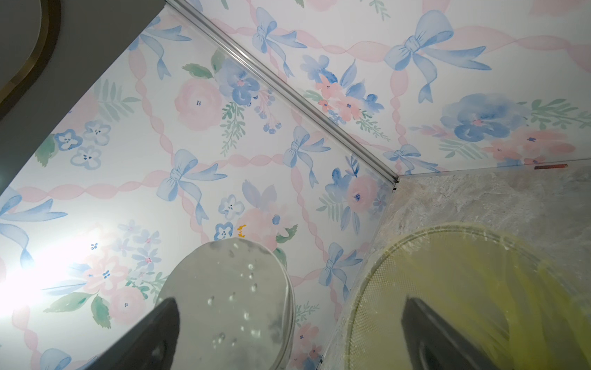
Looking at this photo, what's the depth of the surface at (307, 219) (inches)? 32.2 inches
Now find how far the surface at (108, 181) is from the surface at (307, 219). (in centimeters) 57.2 centimeters
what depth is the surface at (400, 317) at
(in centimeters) 36.2 centimeters
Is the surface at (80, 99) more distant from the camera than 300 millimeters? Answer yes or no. Yes
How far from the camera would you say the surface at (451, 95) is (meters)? 0.501 meters
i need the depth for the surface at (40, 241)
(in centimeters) 55.1 centimeters
